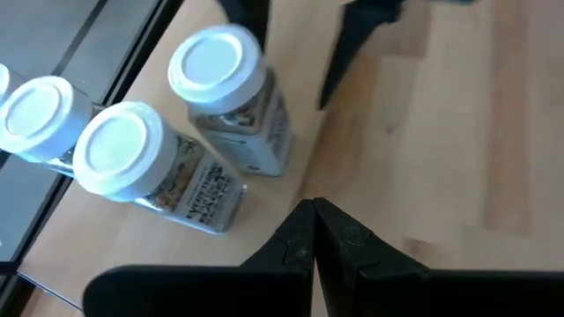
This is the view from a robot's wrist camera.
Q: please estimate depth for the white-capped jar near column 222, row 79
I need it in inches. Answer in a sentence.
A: The white-capped jar near column 222, row 79 is at a depth of 5.0 in.
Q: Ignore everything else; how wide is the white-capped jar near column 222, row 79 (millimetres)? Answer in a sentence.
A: In reality, the white-capped jar near column 222, row 79 is 51 mm wide.
